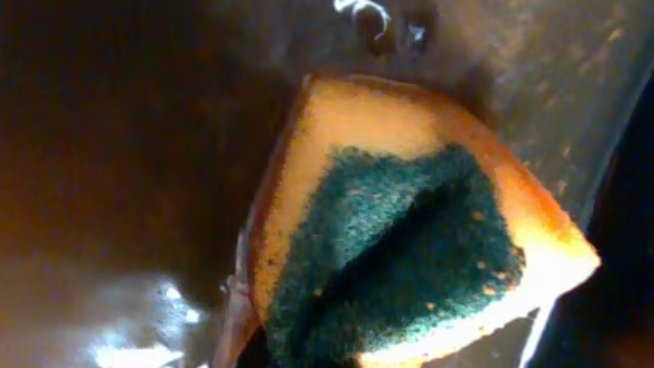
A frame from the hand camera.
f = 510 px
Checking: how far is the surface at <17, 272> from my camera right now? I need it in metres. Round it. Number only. 0.08
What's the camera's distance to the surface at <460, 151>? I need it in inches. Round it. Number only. 3
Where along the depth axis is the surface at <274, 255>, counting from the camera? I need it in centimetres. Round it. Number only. 8
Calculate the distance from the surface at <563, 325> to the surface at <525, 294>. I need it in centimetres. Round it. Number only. 5
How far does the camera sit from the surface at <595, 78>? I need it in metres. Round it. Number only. 0.10
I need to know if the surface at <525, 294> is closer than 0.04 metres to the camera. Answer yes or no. no
